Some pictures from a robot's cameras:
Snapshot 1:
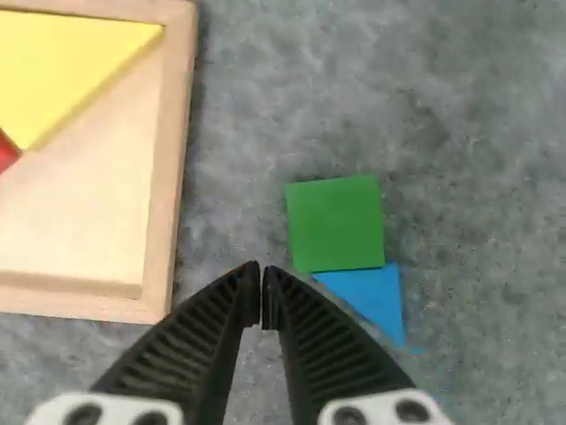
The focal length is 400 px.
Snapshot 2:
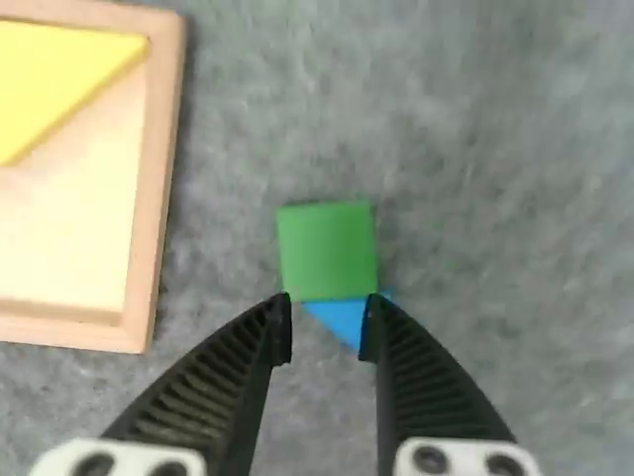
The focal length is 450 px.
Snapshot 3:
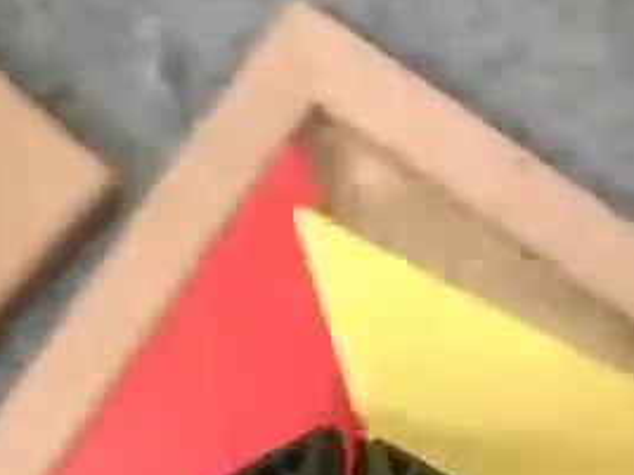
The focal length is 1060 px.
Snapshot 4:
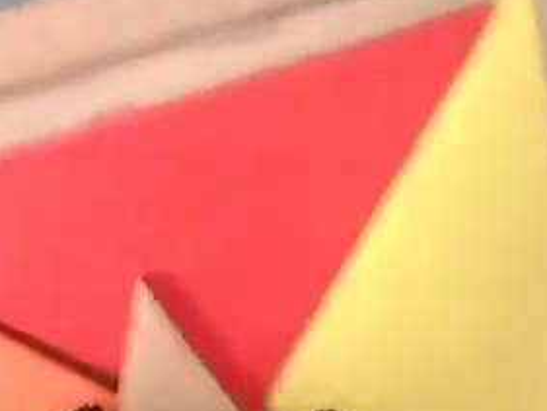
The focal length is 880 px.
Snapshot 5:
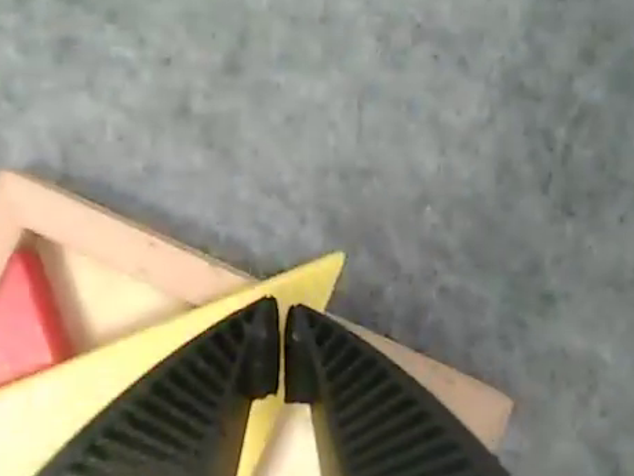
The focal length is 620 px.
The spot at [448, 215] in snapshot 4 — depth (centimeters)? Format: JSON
{"result_cm": 13.1}
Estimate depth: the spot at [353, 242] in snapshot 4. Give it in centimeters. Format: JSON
{"result_cm": 12.8}
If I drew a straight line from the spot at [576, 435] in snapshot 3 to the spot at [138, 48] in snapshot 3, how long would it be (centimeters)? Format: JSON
{"result_cm": 7.5}
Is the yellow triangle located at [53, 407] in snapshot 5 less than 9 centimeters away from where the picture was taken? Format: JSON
{"result": false}
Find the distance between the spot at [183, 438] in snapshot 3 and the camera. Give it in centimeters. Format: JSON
{"result_cm": 13.3}
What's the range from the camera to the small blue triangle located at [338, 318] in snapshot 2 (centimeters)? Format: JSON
{"result_cm": 17.1}
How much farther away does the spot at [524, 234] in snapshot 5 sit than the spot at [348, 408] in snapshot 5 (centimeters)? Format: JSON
{"result_cm": 4.6}
